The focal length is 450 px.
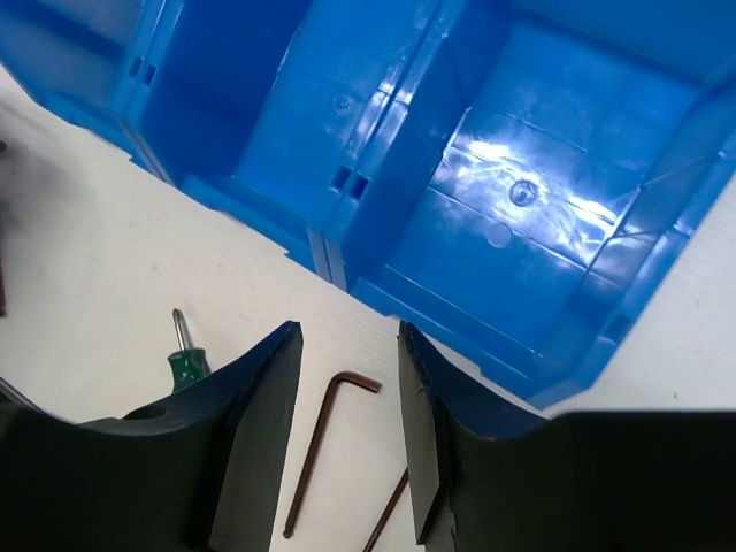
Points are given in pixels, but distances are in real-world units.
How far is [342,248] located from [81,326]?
343 mm

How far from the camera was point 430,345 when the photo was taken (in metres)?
0.12

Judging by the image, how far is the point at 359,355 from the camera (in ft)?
1.17

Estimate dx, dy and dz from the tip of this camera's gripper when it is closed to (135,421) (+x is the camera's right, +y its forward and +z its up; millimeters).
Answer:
(-30, -80, -5)

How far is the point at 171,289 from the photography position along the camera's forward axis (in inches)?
16.03

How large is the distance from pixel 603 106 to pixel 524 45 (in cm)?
6.8

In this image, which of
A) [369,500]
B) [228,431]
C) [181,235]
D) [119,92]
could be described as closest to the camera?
[228,431]

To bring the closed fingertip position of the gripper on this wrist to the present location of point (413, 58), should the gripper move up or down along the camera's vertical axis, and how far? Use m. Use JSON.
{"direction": "up", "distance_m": 0.128}

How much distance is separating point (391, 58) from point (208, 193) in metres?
0.17

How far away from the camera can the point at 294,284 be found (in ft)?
1.22

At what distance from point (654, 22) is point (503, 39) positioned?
8.9 centimetres

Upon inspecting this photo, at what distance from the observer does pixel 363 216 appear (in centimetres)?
24.4

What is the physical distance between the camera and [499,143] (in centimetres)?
31.5

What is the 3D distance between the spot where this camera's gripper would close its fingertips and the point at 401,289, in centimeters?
17.2

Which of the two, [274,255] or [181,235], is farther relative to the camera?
[181,235]

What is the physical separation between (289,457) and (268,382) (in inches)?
12.28

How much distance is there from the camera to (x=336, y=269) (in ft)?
0.89

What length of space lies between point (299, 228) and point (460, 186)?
0.12 meters

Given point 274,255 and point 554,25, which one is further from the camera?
point 274,255

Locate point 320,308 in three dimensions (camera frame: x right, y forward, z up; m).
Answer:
(-0.039, 0.365, -0.021)

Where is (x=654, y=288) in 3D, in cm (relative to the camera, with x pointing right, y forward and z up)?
(12.7, 19.8, -0.2)

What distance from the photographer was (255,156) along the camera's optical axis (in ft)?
1.21

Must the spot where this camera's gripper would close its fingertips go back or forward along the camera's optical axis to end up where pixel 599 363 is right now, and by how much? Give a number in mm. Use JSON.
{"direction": "forward", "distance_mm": 56}

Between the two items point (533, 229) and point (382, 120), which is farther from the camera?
point (533, 229)

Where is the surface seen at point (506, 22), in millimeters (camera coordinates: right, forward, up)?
(90, 292, 170)

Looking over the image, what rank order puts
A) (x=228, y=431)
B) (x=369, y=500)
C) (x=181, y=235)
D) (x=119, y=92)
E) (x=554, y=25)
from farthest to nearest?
(x=181, y=235), (x=369, y=500), (x=554, y=25), (x=119, y=92), (x=228, y=431)

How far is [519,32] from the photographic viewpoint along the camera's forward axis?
1.009 ft
